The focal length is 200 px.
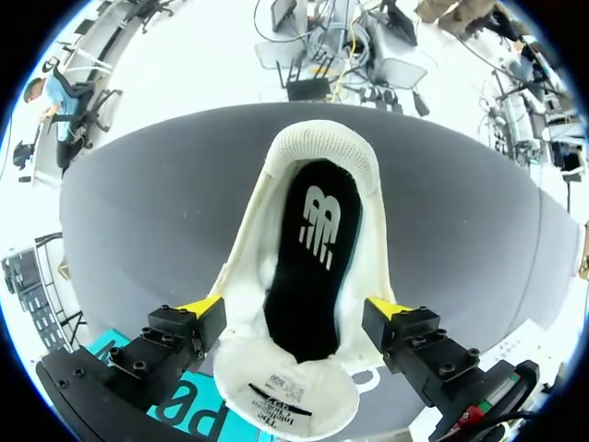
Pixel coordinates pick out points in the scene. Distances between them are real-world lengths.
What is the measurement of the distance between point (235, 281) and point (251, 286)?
0.013 m

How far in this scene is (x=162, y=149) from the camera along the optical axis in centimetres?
18.9

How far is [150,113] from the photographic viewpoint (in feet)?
3.119

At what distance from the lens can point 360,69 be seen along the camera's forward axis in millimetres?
688

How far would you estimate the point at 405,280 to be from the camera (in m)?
0.184

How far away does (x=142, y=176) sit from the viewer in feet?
0.642

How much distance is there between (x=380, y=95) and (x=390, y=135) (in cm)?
79.0

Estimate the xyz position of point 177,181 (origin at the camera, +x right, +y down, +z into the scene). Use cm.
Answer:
(-13.4, -4.6, 19.2)

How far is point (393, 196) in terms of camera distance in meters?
0.175

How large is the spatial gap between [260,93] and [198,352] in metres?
0.999

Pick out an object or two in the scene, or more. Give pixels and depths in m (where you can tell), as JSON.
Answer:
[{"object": "dark insole", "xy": [308, 268]}, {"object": "tongue", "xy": [285, 405]}, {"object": "shoe", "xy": [242, 268], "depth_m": 0.106}]

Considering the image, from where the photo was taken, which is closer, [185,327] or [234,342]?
[185,327]

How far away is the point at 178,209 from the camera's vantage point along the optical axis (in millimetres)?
195

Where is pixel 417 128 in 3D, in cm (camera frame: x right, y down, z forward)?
(13.4, -10.2, 16.4)

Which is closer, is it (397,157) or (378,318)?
(378,318)

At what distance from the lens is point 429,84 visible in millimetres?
783

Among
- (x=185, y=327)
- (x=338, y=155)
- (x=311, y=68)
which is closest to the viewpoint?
(x=185, y=327)

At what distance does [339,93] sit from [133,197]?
88.1cm
